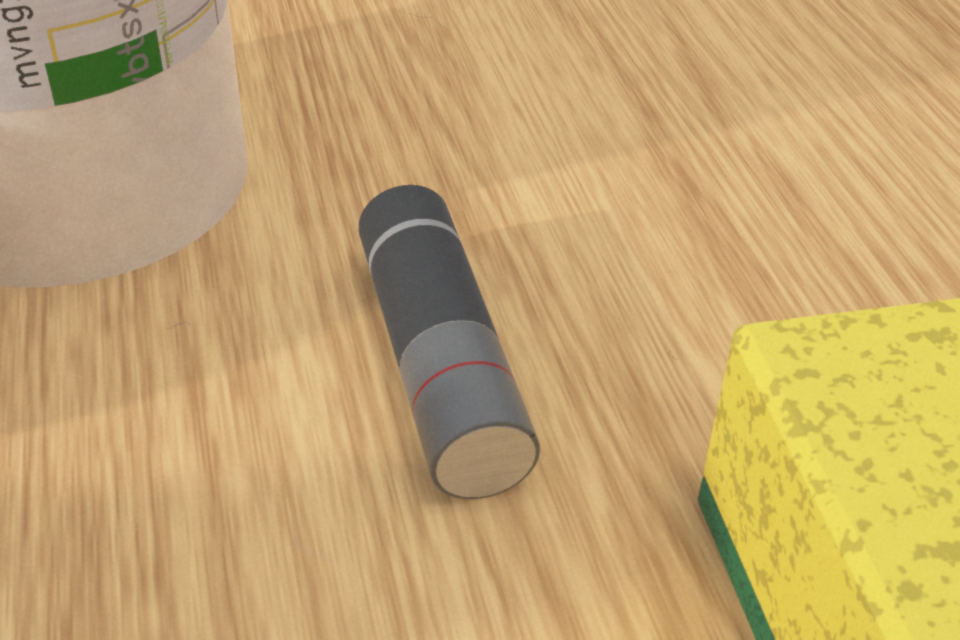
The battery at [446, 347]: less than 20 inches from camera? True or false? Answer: true
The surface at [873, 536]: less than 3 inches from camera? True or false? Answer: false
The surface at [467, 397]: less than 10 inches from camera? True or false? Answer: true
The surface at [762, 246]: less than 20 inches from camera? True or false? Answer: true
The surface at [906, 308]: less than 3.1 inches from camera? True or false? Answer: false
